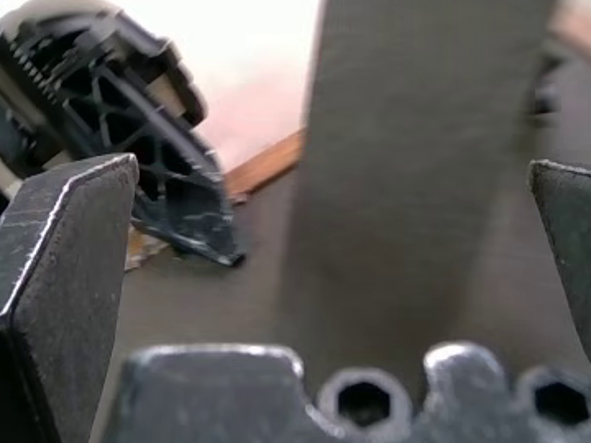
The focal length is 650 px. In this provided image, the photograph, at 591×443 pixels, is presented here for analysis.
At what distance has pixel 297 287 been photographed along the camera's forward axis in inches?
6.65

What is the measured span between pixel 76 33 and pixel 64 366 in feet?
0.488

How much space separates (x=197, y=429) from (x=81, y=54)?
6.15 inches

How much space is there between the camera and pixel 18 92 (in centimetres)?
17.7

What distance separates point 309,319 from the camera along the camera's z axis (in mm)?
164

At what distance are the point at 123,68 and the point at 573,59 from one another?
0.129 metres

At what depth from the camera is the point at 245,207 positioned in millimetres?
196

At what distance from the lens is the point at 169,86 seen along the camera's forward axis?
21.7cm

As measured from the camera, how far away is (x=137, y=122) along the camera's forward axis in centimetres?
17.8

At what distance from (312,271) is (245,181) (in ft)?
0.158

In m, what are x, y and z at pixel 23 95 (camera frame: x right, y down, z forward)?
(-0.076, -0.035, 0.177)

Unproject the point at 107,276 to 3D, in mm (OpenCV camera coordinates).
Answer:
(-25, 7, 87)

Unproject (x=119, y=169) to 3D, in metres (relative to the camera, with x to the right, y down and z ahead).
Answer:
(-0.026, -0.008, 0.095)

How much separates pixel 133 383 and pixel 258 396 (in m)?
0.010

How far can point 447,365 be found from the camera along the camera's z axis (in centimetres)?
5.8

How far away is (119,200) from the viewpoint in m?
0.094

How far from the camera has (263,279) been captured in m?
0.176

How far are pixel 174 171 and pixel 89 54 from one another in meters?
0.045
